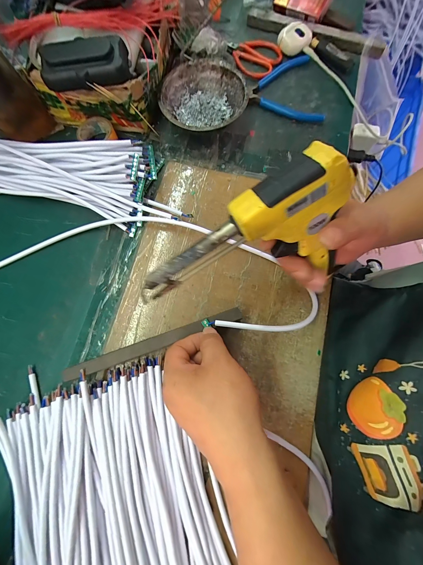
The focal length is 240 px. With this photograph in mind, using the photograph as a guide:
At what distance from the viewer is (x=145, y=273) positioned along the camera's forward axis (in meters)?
0.31

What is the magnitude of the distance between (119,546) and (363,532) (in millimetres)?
226

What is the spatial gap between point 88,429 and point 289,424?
8.75 inches

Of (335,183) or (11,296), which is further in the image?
(11,296)

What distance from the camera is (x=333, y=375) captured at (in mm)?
255

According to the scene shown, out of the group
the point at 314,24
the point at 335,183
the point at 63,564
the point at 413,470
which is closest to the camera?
the point at 335,183

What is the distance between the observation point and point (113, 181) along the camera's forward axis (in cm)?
31.9

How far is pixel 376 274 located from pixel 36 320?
0.47m

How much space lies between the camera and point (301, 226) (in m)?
0.19

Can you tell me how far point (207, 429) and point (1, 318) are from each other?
1.008ft

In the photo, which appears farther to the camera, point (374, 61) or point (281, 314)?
point (374, 61)

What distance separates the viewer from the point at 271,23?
16.43 inches

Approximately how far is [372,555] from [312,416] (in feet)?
0.35

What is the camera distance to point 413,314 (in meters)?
0.22

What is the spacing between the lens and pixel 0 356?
0.976ft

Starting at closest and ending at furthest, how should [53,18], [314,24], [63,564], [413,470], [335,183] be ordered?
[335,183], [413,470], [63,564], [53,18], [314,24]

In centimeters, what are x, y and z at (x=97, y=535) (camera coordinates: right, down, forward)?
(-11.2, 24.8, 23.1)

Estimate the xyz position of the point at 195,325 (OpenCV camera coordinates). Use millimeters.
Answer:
(-18, 49, 268)

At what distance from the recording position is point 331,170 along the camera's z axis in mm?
154

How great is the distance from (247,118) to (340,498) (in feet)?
1.63

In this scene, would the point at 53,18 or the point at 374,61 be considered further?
the point at 374,61

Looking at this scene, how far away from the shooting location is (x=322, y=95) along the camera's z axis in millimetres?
384

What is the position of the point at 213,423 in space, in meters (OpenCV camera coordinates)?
(0.001, 0.106, 0.177)
